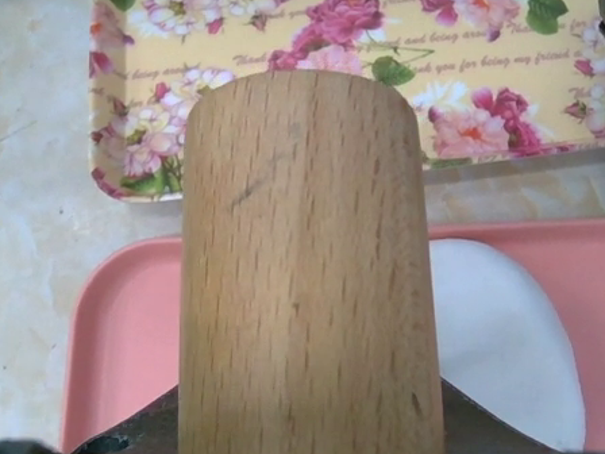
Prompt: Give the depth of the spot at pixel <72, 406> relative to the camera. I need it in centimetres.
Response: 23.0 centimeters

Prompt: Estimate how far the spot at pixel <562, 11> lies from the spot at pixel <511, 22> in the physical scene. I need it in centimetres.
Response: 2.4 centimeters

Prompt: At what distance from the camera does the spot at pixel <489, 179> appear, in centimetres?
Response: 24.6 centimeters

